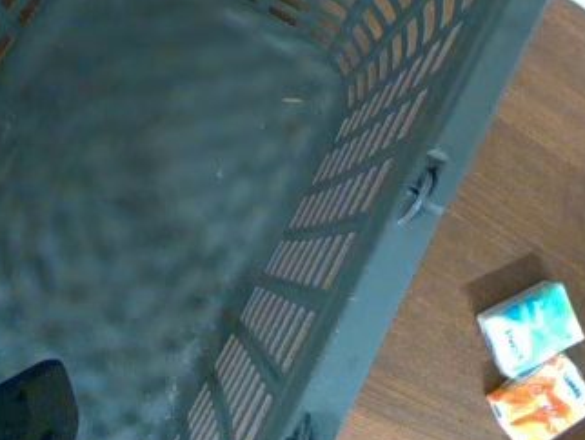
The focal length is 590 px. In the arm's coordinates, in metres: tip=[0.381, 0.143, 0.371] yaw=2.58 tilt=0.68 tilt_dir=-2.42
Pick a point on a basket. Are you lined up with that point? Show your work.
Basket: at (153, 59)
Where the gripper would land, going straight down: (275, 326)
Gap right in the picture ≈ -0.087 m
Gap up in the picture ≈ 0.187 m
Picture right, in the arm's axes = (cos(yaw), sin(yaw)) = (cos(2.58), sin(2.58)) = (-0.846, 0.533)
Picture up, in the arm's axes = (-sin(yaw), cos(yaw)) = (-0.533, -0.846)
Move = gap right × picture right + gap up × picture up = -0.087 × (-0.846, 0.533) + 0.187 × (-0.533, -0.846) = (-0.026, -0.205) m
Goal = tip + move = (0.381, 0.143) + (-0.026, -0.205) = (0.355, -0.062) m
Distance to move = √((-0.026)² + (-0.205)²) = 0.207 m
Lined up (within 0.02 m)? 0.207 ≥ 0.02, so no
